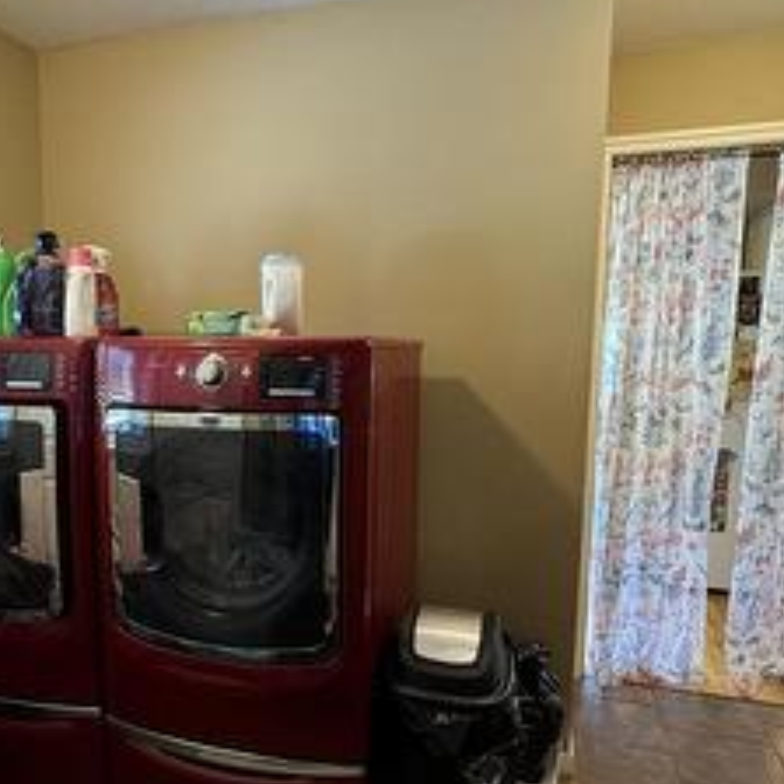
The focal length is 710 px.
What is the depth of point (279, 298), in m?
1.915
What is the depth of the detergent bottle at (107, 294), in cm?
196.1
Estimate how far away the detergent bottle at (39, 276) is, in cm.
197.4
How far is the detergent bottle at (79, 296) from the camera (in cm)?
189.3
